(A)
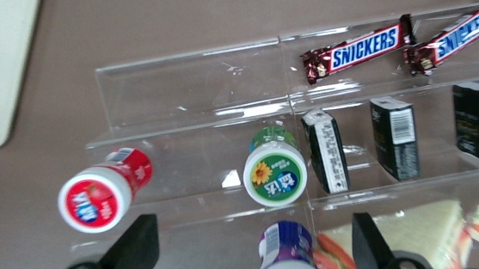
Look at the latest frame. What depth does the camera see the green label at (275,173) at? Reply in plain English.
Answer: Its depth is about 11.2in.
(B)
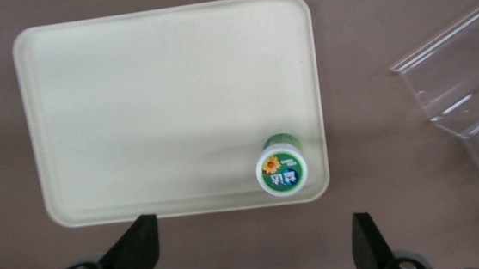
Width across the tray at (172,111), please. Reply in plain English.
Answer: Probably around 10.8in.
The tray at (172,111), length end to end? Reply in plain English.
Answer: 15.6in or so.
